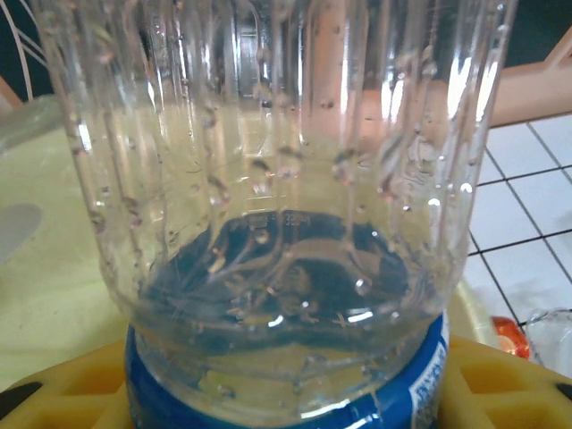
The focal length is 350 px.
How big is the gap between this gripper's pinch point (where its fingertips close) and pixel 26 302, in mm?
205

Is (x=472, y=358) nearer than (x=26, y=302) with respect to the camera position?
Yes

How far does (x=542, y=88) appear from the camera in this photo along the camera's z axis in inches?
21.90

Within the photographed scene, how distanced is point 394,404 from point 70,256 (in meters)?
0.240

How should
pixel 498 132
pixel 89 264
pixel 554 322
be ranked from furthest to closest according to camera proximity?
1. pixel 498 132
2. pixel 554 322
3. pixel 89 264

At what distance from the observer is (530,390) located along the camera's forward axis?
6.1 cm

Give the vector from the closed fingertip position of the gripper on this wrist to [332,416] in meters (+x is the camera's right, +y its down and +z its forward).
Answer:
(0.006, -0.002, -0.038)

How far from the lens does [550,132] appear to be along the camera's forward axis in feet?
1.928

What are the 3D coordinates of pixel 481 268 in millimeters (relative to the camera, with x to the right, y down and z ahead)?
(263, 70, 469)

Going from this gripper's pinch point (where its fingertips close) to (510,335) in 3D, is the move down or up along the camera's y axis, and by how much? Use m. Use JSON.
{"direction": "down", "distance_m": 0.091}

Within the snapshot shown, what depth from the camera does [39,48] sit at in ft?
1.013

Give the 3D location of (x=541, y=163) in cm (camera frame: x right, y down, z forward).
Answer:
(40.9, -8.5, 55.7)

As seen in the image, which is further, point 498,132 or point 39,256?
point 498,132

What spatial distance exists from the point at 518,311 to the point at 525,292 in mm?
29

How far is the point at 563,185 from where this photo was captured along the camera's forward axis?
53.8cm

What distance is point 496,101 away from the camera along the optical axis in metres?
0.553

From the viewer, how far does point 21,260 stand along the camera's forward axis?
0.207 metres

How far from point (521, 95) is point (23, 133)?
651mm

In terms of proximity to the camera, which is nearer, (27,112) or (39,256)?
(27,112)

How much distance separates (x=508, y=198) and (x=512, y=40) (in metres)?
0.217

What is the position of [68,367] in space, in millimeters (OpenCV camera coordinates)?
(-43, 30, 69)

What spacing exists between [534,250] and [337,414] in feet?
1.786

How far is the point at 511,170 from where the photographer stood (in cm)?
54.9

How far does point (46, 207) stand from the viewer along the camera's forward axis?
204 mm

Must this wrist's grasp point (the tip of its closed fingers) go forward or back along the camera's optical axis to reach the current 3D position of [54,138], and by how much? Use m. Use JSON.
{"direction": "forward", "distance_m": 0.086}

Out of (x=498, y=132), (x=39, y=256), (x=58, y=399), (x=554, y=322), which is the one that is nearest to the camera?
(x=58, y=399)

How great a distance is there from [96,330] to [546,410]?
0.305 metres
